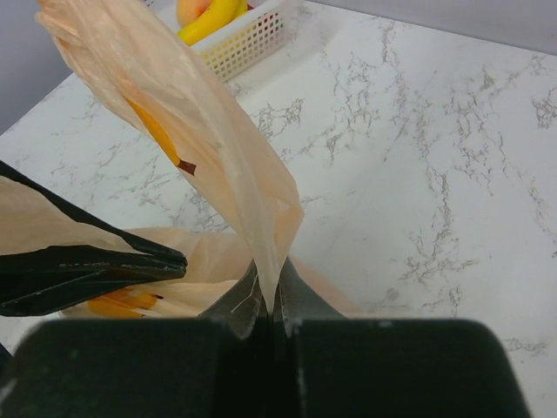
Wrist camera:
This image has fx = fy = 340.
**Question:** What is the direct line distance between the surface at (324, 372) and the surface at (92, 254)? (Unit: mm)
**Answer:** 149 mm

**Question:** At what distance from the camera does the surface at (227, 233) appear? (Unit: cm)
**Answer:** 41.8 cm

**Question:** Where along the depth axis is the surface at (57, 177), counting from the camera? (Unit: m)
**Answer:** 0.511 m

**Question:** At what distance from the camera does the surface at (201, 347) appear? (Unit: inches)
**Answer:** 1.3 in

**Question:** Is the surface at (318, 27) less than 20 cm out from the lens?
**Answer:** no

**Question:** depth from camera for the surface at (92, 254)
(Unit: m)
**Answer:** 0.152 m

